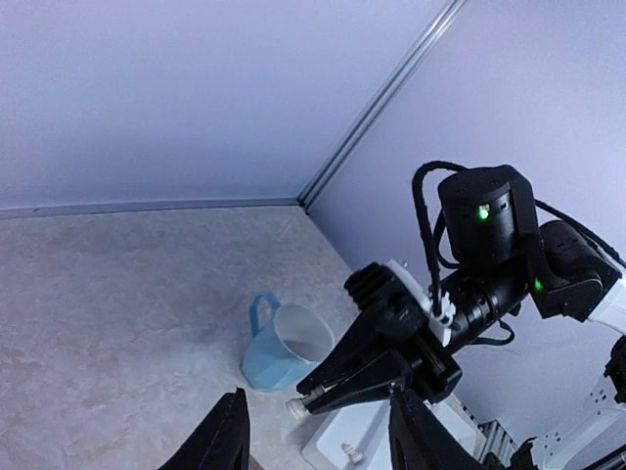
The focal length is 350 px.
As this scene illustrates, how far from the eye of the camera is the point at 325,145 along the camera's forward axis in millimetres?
793

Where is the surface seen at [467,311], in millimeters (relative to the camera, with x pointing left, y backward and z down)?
(-115, -238, 57)

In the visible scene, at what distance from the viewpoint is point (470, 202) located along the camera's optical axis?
8.62 inches

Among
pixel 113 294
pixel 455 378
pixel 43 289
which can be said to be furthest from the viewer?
pixel 113 294

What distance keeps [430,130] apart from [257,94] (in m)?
0.389

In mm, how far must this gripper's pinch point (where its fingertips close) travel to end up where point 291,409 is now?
159

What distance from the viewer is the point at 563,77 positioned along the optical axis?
0.518m

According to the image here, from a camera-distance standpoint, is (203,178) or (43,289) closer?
(43,289)

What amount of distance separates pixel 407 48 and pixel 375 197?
35.9cm

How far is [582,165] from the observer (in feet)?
1.721

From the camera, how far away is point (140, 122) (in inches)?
17.21

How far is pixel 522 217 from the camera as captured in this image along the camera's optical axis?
0.227 metres

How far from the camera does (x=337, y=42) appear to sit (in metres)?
0.554

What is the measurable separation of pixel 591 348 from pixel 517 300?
51.9 centimetres

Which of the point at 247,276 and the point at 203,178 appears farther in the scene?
the point at 203,178

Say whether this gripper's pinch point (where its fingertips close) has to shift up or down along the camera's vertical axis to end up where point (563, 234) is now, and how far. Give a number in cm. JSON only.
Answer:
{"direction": "up", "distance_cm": 5.2}

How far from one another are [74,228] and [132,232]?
3.67 inches

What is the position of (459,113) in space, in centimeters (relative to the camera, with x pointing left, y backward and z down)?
(-31.2, -66.7, -26.3)

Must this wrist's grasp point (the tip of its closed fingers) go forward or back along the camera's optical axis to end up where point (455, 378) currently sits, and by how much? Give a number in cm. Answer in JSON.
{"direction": "forward", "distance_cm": 11.7}

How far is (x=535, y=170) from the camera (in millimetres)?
585

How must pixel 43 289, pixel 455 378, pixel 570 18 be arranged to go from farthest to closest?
pixel 570 18, pixel 43 289, pixel 455 378

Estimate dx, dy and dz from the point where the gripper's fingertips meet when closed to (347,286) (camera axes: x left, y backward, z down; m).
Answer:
(-0.017, -0.088, -0.024)

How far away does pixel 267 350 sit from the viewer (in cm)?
37.4

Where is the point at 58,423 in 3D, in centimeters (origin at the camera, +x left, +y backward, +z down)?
(25.3, -24.0, 18.5)

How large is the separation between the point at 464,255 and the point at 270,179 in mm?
576

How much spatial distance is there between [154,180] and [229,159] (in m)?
0.151

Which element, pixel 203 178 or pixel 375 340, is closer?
pixel 375 340
